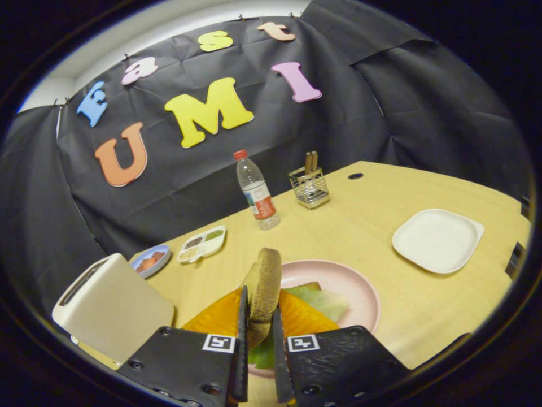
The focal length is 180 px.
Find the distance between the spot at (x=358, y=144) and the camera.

About 84.5 cm

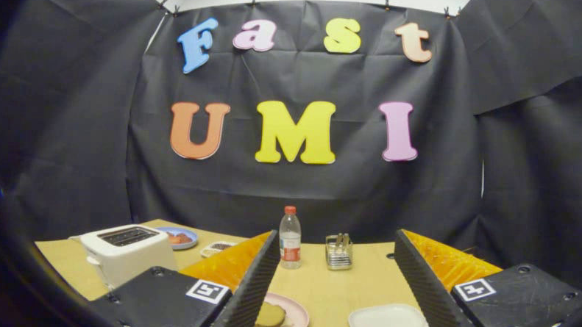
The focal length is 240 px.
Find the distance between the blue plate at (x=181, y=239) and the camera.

About 78.4 cm

